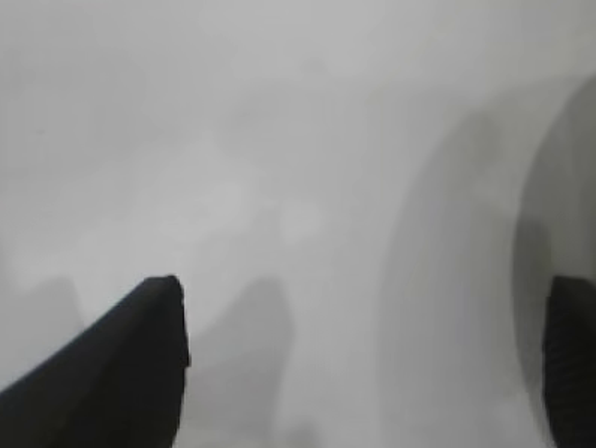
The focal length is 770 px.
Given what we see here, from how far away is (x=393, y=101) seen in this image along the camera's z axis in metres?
0.278

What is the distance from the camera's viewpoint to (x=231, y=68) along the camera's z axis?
0.258 metres

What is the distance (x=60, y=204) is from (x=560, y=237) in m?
0.180

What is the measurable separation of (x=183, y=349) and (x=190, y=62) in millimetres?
150

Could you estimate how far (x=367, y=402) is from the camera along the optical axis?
0.252 metres

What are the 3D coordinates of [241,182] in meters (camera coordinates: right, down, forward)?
(-0.018, -0.014, 0.251)

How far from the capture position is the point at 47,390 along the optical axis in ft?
0.298

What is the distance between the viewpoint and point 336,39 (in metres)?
0.274

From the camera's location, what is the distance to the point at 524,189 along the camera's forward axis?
0.291 metres

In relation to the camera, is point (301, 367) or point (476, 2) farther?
point (476, 2)

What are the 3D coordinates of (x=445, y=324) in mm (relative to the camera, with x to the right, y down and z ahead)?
(51, 35, 268)

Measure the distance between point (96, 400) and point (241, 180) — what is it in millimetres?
165

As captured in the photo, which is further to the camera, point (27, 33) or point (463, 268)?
point (463, 268)

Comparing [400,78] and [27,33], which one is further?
[400,78]

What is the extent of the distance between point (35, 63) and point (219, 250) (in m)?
0.078

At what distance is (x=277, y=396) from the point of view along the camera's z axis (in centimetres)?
24.2

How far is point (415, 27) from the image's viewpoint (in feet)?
0.943

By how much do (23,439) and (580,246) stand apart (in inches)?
9.96

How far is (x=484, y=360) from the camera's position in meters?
0.270

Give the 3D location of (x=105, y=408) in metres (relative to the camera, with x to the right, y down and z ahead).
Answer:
(-0.022, 0.021, 0.093)

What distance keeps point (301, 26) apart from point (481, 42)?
0.251 ft
